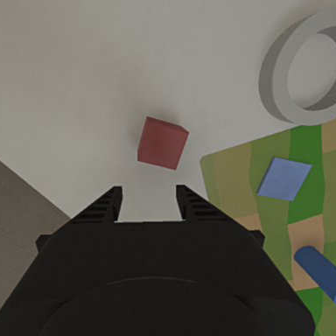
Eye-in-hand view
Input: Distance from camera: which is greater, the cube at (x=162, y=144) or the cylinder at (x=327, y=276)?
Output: The farther one is the cylinder.
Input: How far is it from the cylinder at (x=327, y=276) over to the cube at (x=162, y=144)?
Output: Around 0.297 m.
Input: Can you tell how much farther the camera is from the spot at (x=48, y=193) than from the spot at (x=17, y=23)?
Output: Around 0.065 m, I think.
